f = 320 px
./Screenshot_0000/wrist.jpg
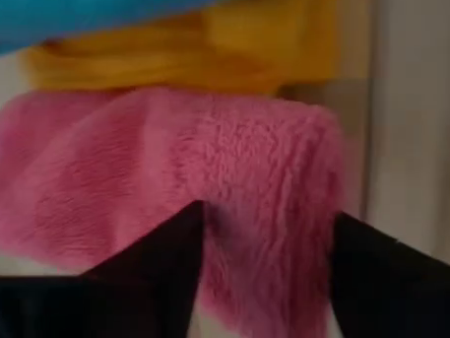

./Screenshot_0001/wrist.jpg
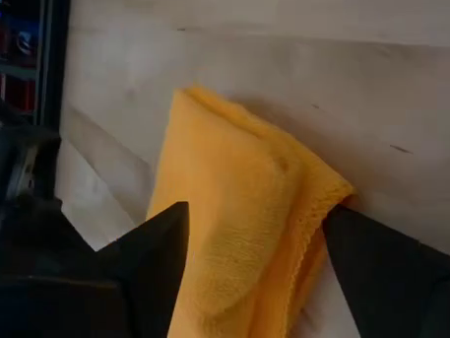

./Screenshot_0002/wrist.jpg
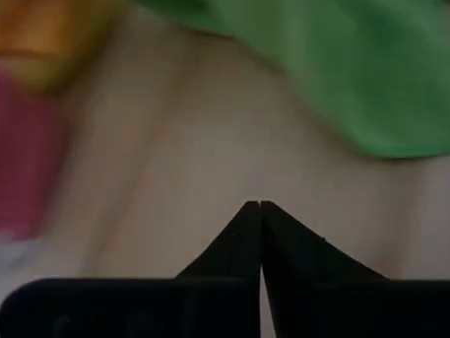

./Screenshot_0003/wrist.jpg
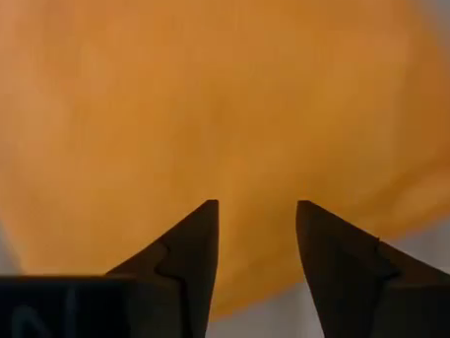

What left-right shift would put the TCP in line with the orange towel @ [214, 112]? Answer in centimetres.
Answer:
1.9 centimeters to the left.
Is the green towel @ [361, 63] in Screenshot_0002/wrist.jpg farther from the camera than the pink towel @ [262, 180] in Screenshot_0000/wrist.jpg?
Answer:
Yes.
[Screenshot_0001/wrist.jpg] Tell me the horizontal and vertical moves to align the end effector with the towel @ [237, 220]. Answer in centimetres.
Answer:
0.9 centimeters to the left; 0.5 centimeters down.
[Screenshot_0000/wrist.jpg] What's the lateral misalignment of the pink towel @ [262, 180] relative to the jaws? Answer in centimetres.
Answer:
0.2 centimeters to the left.
